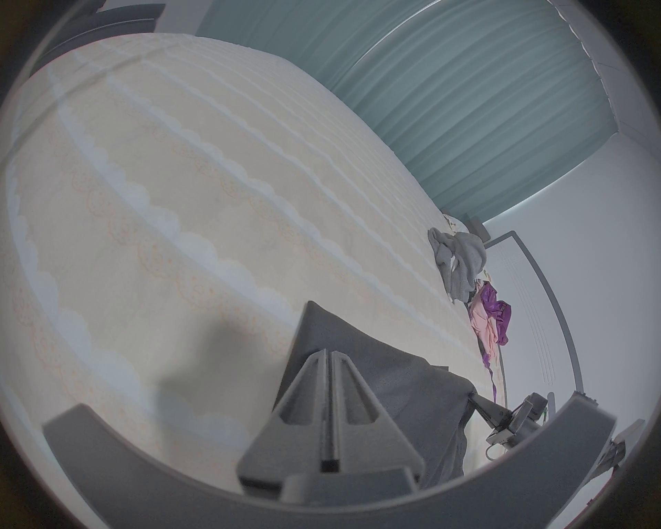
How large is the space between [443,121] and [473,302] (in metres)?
1.272

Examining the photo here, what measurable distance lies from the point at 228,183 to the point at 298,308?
0.357ft

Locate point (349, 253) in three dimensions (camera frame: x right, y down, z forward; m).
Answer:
(0.020, -0.012, 0.181)

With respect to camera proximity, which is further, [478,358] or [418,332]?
[478,358]

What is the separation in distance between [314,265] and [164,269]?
0.101 m

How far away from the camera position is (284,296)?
11.4 centimetres

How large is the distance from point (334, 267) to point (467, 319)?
52.0 centimetres

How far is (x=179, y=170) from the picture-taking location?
95 mm

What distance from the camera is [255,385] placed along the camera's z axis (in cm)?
7.9

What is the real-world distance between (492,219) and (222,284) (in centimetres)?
201.1

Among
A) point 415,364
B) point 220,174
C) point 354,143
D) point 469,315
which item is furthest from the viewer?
point 469,315

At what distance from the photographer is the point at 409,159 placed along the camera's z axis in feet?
3.936

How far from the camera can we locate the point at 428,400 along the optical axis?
148 mm

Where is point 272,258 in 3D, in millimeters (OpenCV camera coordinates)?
(-40, -4, 120)

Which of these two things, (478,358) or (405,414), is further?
(478,358)

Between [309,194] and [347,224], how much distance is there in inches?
2.13

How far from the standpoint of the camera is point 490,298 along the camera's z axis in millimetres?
450

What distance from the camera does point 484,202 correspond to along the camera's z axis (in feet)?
4.024

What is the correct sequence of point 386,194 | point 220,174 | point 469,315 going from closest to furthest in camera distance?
1. point 220,174
2. point 386,194
3. point 469,315

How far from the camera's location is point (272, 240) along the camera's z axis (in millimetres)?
125

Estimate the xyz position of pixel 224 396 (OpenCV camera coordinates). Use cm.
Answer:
(-5.1, 6.4, 6.7)

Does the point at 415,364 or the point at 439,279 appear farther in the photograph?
the point at 439,279

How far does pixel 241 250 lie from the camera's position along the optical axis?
107 mm
